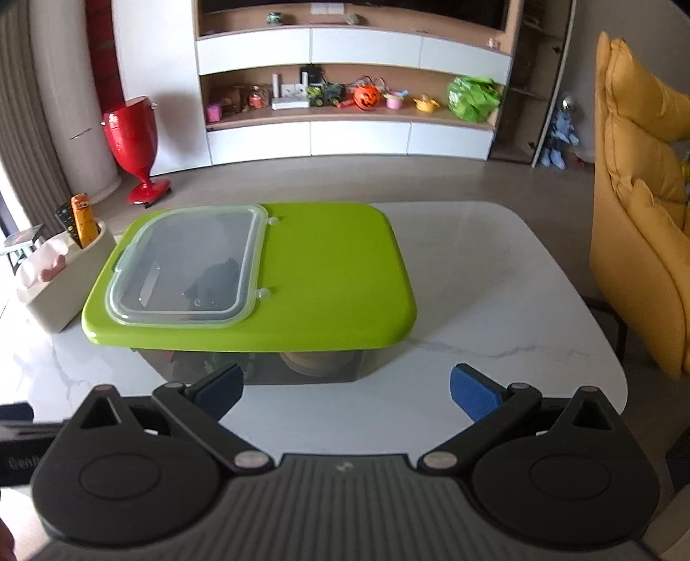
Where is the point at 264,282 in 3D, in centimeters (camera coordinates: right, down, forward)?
(-8.8, -1.3, 31.9)

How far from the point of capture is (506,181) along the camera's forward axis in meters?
1.806

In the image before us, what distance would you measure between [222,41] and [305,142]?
814 mm

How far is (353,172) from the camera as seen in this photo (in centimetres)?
169.1

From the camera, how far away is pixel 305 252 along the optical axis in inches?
13.91

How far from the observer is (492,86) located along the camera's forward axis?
5.193ft

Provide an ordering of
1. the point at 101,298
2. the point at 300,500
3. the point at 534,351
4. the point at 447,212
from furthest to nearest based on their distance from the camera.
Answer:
the point at 447,212 > the point at 534,351 > the point at 101,298 > the point at 300,500

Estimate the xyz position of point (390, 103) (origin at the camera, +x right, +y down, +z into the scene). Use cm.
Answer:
(26.0, -121.2, 174.5)

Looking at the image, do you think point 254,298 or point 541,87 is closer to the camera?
point 254,298

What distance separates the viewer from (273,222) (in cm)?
38.6

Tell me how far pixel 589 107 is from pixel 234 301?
315.5 centimetres

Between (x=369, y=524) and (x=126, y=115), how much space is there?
174.4 centimetres

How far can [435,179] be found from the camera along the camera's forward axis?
1.708m

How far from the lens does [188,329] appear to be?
0.275 meters

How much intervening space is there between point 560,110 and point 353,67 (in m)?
1.682

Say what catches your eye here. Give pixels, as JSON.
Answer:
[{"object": "yellow sofa", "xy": [643, 242]}]

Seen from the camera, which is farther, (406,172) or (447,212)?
(406,172)

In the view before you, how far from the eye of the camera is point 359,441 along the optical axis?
34.3 cm
